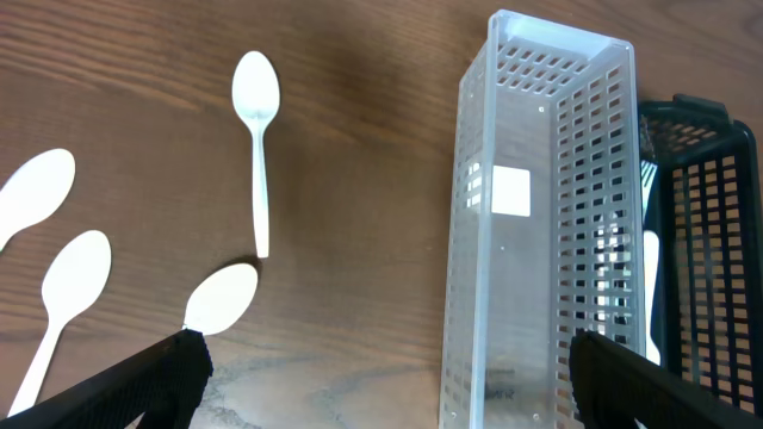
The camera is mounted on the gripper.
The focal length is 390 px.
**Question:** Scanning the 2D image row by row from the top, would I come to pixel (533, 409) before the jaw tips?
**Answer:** no

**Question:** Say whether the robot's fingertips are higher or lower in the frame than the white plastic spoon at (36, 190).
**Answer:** lower

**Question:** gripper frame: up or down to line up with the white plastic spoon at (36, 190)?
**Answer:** down

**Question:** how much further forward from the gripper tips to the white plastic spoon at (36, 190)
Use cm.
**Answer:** 18.8

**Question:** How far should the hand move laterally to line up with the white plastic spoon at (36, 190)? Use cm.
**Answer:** left by 25.5

